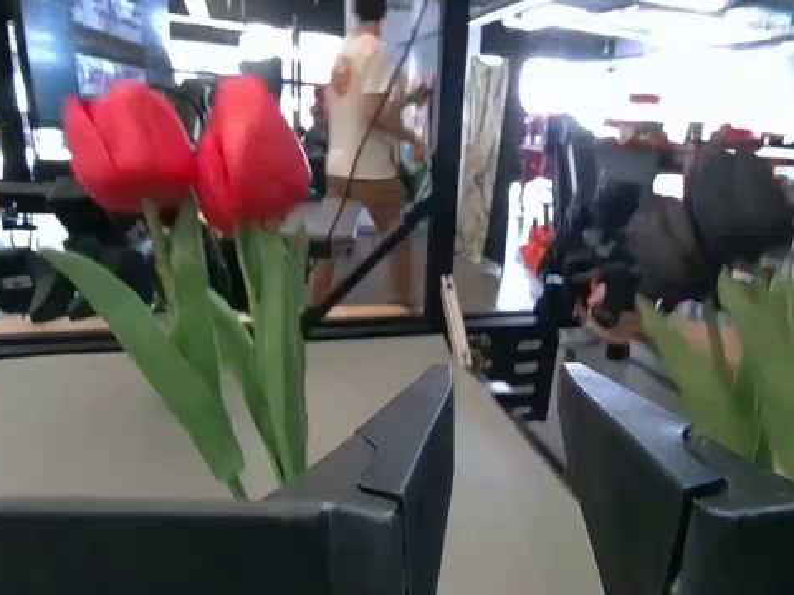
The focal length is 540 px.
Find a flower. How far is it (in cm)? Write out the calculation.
Location: (124, 131)
Edge pixels: (74, 169), (184, 130)
Apparent size = sqrt((184 - 74)^2 + (169 - 130)^2) = 117 px
Physical size: about 3.9 cm
Distance = focal length * physical size / apparent size = 540 * 3.9 / 117 = 18.0 cm
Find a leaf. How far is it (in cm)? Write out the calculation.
Location: (172, 377)
Edge pixels: (73, 253), (240, 468)
Apparent size = sqrt((240 - 73)^2 + (468 - 253)^2) = 272 px
Physical size: about 9.7 cm
Distance = focal length * physical size / apparent size = 540 * 9.7 / 272 = 19.3 cm
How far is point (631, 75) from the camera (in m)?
4.44
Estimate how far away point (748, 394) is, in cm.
20.9
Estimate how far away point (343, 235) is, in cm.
129.2
